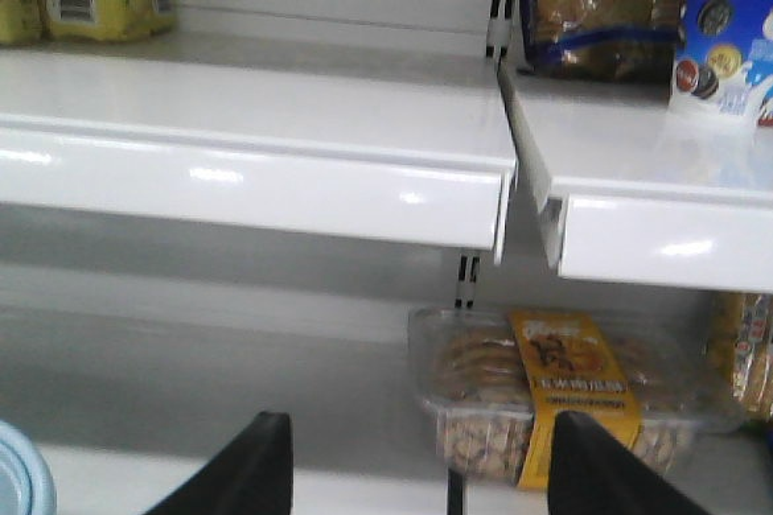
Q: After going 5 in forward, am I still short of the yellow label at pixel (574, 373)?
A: yep
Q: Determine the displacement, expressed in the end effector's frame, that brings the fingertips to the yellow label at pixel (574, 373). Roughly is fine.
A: right 12 cm / down 15 cm / forward 32 cm
